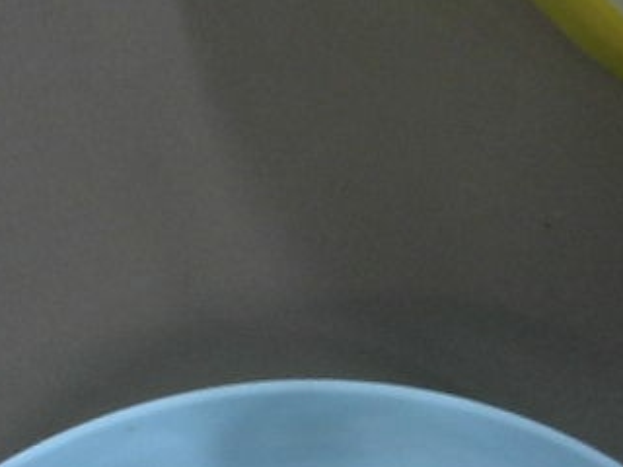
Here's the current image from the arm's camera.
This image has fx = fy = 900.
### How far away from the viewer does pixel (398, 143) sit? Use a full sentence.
The estimated depth of pixel (398, 143) from the camera is 161 millimeters.

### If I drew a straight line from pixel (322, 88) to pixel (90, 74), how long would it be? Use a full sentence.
The vector from pixel (322, 88) to pixel (90, 74) has a length of 40 millimeters.

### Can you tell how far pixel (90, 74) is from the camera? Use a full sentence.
Pixel (90, 74) appears at a camera distance of 157 millimeters.

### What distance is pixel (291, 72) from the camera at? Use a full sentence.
The camera sees pixel (291, 72) at a depth of 160 millimeters.

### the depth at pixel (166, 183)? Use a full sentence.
The distance from the camera to pixel (166, 183) is 157 millimeters.

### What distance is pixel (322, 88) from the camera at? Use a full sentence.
From the lens, pixel (322, 88) is about 160 millimeters away.

